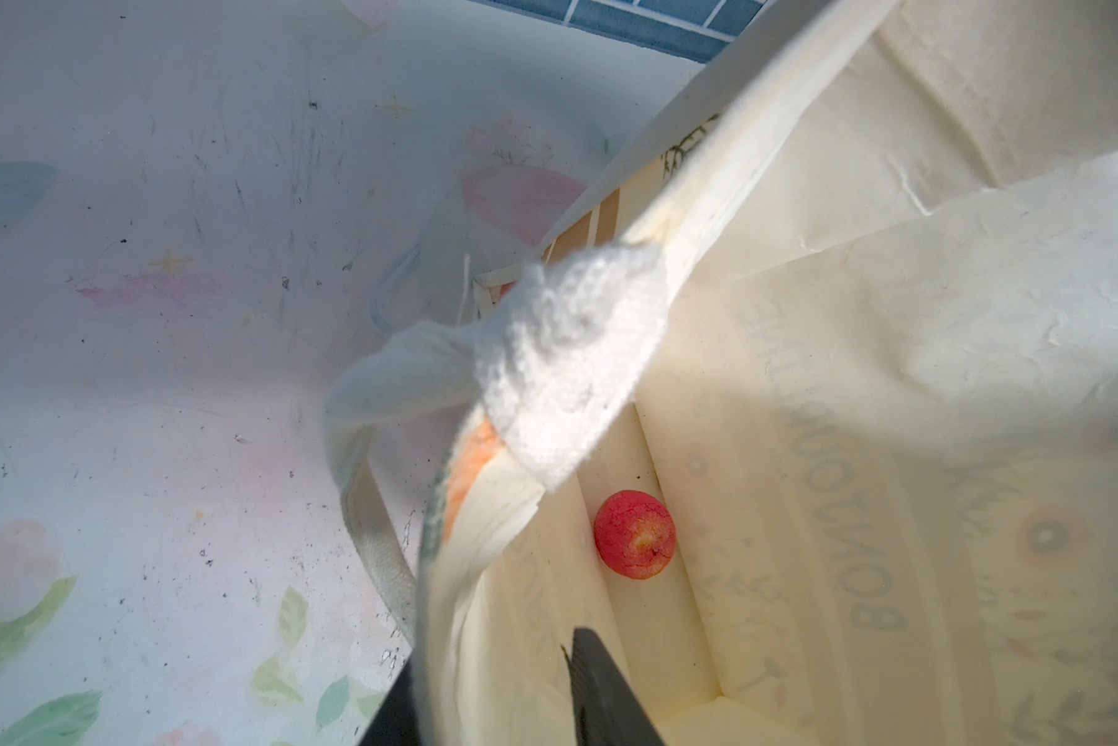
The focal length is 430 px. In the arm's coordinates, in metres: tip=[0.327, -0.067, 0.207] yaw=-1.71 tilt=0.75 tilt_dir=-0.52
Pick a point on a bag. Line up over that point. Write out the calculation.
Bag: pixel (859, 408)
Going straight down, the gripper lands at: (407, 549)
Offset right in the image ~ 0.207 m
Offset up in the image ~ 0.070 m
Image right, in the arm's axes = (cos(yaw), sin(yaw)) = (cos(-1.71), sin(-1.71)) = (-0.139, -0.990)
Image up, in the arm's axes = (-sin(yaw), cos(yaw)) = (0.990, -0.139)
Move = offset right * image right + offset up * image up = 0.207 * (-0.139, -0.990) + 0.070 * (0.990, -0.139) = (0.041, -0.215) m
New position = tip + move = (0.327, -0.067) + (0.041, -0.215) = (0.368, -0.282) m
Distance to move = sqrt(0.041**2 + (-0.215)**2) = 0.219 m
Already lined up (within 0.02 m)? 0.219 >= 0.02, so no
